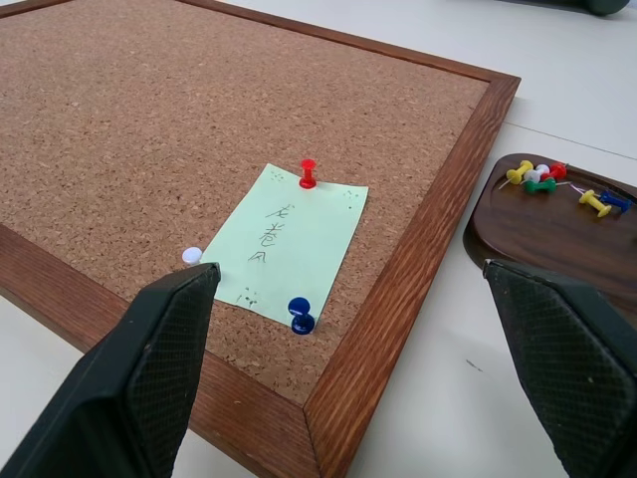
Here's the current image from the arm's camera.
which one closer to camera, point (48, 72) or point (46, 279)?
point (46, 279)
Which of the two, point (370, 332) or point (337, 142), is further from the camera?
point (337, 142)
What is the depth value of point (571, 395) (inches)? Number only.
2.7
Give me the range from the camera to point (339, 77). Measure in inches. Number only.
10.4
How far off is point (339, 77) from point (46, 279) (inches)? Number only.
8.3
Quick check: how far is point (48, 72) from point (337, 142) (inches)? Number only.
7.6
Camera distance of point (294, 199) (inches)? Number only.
6.8
